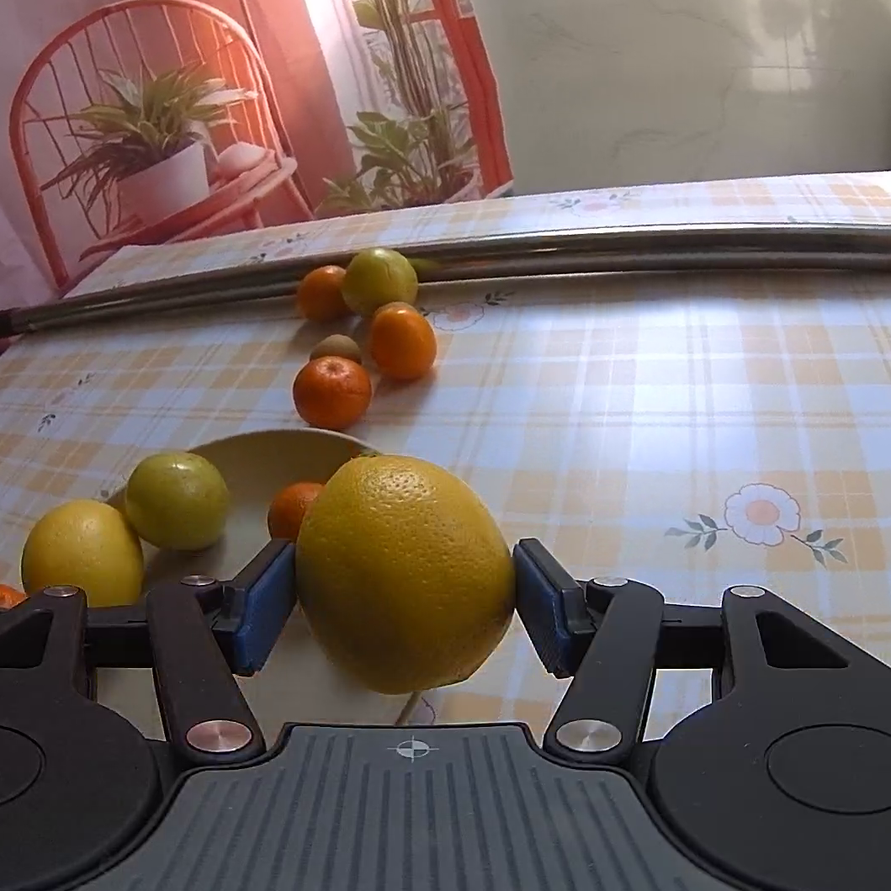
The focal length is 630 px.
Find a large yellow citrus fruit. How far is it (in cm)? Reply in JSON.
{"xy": [405, 570], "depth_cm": 11.8}
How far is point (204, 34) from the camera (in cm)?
77.6
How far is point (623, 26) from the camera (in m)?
1.11
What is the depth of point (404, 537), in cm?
12.0
